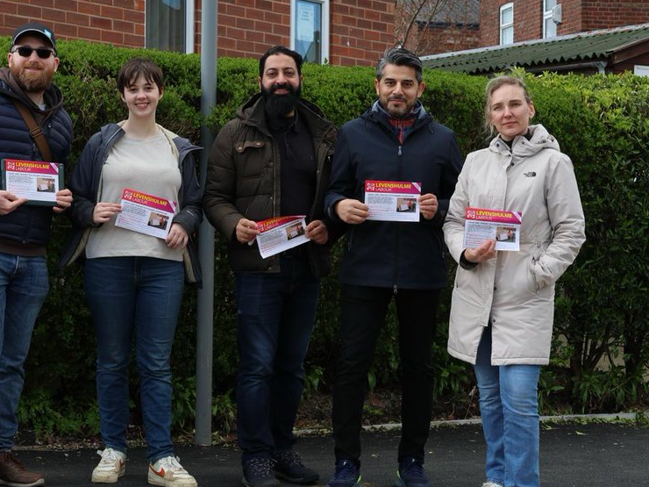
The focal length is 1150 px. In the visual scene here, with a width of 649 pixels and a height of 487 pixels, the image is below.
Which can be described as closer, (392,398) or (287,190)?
(287,190)

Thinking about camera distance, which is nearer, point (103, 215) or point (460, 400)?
point (103, 215)

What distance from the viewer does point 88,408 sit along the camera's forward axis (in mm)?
6892

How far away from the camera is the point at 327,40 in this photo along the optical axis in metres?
12.9

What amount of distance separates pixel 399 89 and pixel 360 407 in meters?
1.56

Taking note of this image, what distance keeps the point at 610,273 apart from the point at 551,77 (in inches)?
59.8

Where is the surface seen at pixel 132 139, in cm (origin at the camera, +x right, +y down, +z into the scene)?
(-96, -52, 577)

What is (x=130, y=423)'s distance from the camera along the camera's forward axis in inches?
280

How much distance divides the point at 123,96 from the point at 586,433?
13.3ft

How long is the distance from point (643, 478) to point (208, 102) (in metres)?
3.23

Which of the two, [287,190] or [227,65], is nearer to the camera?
[287,190]

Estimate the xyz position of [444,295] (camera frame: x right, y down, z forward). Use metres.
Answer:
(0.80, 0.35, 7.72)

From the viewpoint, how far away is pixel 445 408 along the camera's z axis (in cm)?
813

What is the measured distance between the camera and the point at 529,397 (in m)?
5.25

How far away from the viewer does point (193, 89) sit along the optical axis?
6.78m

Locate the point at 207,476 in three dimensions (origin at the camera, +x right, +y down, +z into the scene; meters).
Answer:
(-0.61, 1.22, 6.04)

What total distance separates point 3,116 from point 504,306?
2505 mm

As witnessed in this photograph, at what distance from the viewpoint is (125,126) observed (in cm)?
576

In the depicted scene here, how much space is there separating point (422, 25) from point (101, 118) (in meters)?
24.0

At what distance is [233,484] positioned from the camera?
583cm

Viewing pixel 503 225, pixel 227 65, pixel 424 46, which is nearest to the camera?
pixel 503 225

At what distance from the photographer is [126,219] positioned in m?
5.52

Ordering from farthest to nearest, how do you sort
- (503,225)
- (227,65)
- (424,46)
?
(424,46)
(227,65)
(503,225)
